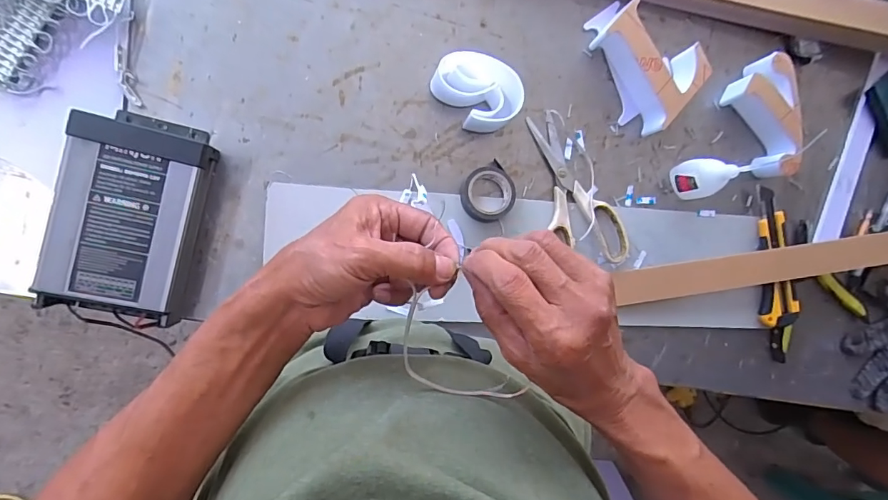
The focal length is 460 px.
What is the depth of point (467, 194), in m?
0.491
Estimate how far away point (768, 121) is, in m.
0.528
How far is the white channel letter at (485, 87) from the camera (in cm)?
49.0
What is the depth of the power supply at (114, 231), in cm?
43.2
